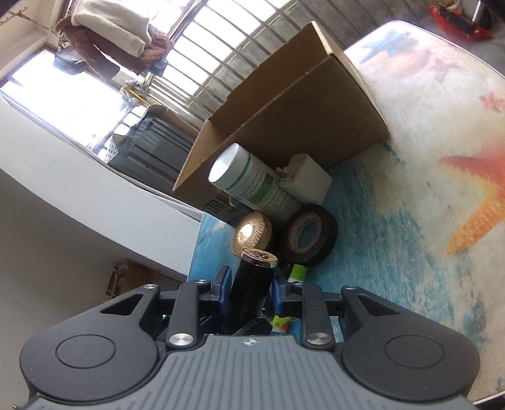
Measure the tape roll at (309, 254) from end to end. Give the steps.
Real size: about 6.4 cm
Endpoints: (296, 263), (324, 208)
Apparent size = sqrt((324 - 296)^2 + (263 - 208)^2) = 62 px
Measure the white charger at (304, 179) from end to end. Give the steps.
Real size: about 5.6 cm
Endpoints: (288, 164), (324, 198)
Apparent size = sqrt((324 - 288)^2 + (198 - 164)^2) = 50 px
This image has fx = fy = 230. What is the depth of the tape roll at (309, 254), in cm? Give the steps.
Distance from the camera = focal length * real size / apparent size = 230 * 6.4 / 62 = 23.7 cm
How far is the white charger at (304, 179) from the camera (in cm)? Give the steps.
Distance from the camera = focal length * real size / apparent size = 230 * 5.6 / 50 = 25.8 cm
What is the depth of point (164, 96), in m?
1.831
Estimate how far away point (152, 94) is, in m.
1.784
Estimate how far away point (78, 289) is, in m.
1.097
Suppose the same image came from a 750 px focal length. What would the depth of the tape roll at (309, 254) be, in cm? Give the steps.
Distance from the camera = focal length * real size / apparent size = 750 * 6.4 / 62 = 77.4 cm
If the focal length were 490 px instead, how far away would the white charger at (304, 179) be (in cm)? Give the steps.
Distance from the camera = focal length * real size / apparent size = 490 * 5.6 / 50 = 54.9 cm
